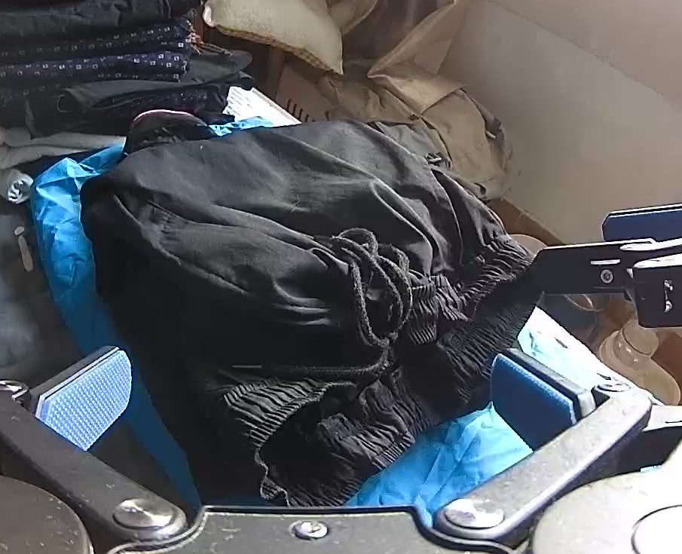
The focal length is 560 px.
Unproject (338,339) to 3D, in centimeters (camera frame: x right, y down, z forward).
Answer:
(-0.1, 3.6, 32.2)

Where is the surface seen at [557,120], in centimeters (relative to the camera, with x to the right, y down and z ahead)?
(47.3, -32.8, 112.6)

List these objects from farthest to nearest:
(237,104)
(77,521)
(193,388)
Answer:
(237,104)
(193,388)
(77,521)

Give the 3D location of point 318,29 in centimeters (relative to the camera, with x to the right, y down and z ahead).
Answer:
(-4.4, -51.6, 110.4)

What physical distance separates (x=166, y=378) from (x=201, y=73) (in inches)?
14.56

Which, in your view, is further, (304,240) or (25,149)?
(25,149)

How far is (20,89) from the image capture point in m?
0.437

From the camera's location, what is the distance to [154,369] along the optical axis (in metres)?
0.338

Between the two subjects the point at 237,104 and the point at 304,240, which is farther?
the point at 237,104

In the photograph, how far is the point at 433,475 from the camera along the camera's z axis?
15.29 inches

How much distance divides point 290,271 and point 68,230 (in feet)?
0.713

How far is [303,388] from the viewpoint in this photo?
0.996ft

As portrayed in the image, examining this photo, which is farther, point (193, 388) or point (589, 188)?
point (589, 188)

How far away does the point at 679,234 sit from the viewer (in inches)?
9.21

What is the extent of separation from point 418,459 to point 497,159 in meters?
0.853

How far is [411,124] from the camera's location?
108.3 centimetres

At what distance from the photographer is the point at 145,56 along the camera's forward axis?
50.4 cm

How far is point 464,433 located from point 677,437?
33.7 cm

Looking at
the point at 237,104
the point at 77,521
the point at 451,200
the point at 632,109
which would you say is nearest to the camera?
the point at 77,521

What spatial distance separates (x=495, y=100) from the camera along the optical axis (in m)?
1.204

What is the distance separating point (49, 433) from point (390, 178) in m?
0.374

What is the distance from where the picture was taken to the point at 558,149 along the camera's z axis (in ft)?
3.798

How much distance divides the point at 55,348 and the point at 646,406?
0.404 metres
